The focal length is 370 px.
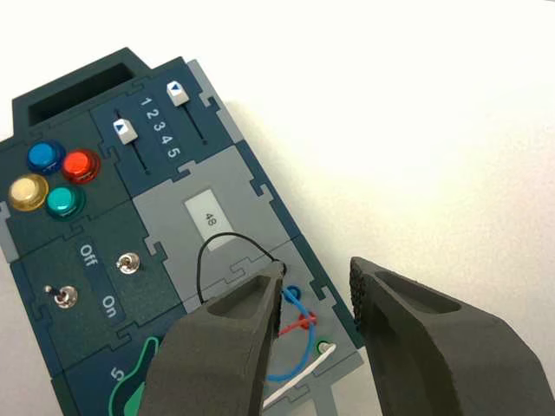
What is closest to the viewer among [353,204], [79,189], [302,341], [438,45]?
[302,341]

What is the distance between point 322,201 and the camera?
1.303 feet

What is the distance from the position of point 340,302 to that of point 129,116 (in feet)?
0.81

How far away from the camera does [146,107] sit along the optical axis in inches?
13.39

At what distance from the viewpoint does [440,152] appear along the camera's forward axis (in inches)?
16.01

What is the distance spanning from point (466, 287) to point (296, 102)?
10.83 inches

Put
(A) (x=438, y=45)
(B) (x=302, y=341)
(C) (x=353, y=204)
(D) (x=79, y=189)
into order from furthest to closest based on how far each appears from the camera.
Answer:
(A) (x=438, y=45) → (C) (x=353, y=204) → (D) (x=79, y=189) → (B) (x=302, y=341)

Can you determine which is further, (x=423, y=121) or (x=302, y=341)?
(x=423, y=121)

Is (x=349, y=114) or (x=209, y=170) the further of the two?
(x=349, y=114)

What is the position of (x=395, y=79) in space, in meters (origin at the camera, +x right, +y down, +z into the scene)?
(0.143, -0.155, 0.435)

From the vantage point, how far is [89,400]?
0.28 m

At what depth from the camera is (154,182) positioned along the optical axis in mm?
321

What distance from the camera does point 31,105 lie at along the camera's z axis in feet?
1.14

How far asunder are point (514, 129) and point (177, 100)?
14.64 inches

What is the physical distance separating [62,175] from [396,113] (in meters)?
0.35

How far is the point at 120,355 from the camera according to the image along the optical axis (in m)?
0.28

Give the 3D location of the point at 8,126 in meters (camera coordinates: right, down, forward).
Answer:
(-0.313, -0.095, 0.442)

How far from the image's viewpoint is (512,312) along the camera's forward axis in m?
0.35

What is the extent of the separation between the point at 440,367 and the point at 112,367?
0.906 ft

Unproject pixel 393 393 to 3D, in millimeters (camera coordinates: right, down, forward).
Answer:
(33, 53, 102)

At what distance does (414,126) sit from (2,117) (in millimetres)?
482

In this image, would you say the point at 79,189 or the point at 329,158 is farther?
the point at 329,158

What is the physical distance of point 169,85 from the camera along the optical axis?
1.095ft
